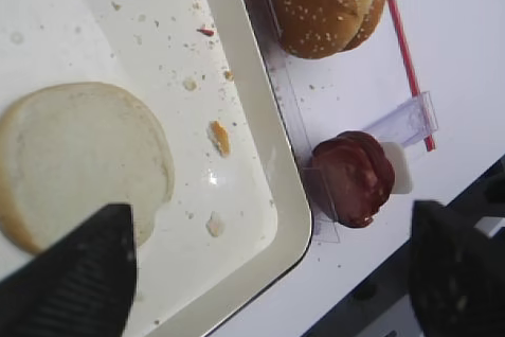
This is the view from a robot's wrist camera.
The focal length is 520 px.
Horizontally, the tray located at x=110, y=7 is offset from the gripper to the left.
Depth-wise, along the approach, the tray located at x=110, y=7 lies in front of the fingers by 18.6 cm.
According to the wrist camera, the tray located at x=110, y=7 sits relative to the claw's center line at 2.2 cm up.
